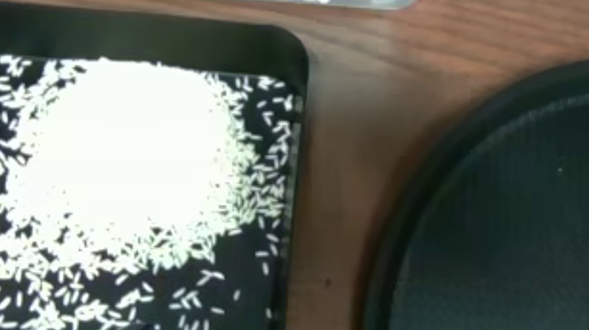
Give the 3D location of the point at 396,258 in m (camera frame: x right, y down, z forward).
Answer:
(0.055, 0.050, 0.332)

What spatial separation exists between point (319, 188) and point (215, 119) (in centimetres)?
7.2

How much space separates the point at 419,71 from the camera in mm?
383

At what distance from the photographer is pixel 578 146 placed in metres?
0.36

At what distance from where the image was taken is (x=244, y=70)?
1.248 feet

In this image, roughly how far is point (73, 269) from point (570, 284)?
0.854 feet

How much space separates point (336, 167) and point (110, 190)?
4.77 inches

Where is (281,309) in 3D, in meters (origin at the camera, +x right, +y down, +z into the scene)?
(-0.005, 0.072, 0.322)

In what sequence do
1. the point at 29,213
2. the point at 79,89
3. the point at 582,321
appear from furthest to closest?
the point at 79,89
the point at 29,213
the point at 582,321

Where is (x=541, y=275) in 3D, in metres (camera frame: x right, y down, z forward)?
(0.136, 0.061, 0.328)

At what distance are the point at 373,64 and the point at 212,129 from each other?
0.346ft

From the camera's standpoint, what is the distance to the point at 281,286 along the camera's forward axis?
1.082 ft

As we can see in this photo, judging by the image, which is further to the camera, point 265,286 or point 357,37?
point 357,37

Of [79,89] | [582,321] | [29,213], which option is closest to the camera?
[582,321]

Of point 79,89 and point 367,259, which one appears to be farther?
point 79,89

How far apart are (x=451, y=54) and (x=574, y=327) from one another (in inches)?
7.10

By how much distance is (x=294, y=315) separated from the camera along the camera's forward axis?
1.085ft

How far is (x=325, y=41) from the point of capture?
39.4 cm

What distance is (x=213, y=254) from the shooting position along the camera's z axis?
341 mm

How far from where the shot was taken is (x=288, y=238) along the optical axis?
0.34 metres

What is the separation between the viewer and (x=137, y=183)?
357 millimetres

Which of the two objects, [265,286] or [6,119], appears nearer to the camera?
[265,286]

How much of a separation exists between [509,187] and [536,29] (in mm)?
119
